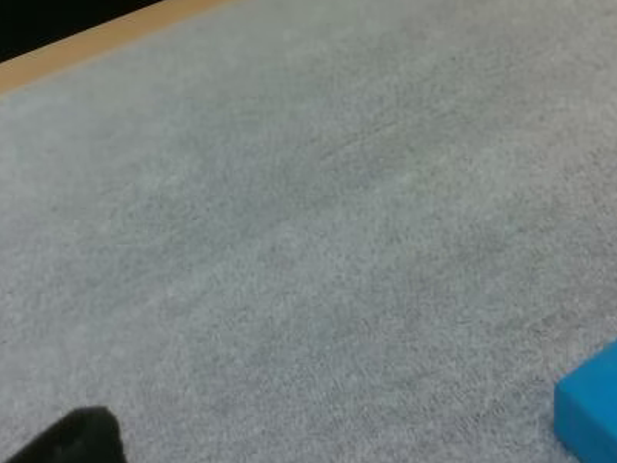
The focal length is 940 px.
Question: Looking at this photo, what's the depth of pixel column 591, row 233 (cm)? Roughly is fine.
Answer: 42

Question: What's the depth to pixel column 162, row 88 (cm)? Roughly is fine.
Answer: 58

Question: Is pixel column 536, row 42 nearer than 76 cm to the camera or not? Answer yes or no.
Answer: yes

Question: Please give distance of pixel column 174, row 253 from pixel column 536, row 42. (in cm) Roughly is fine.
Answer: 24

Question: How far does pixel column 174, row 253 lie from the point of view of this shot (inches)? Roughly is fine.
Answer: 18

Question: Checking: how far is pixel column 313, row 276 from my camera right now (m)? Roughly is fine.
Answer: 0.43

